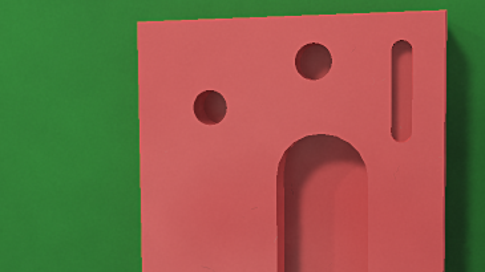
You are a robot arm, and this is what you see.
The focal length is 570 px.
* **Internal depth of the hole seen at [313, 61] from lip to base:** 0.9 centimetres
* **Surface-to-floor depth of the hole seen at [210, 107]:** 0.9 centimetres
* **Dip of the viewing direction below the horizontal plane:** 74°
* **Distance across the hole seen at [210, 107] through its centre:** 1.0 centimetres
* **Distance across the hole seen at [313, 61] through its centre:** 1.0 centimetres
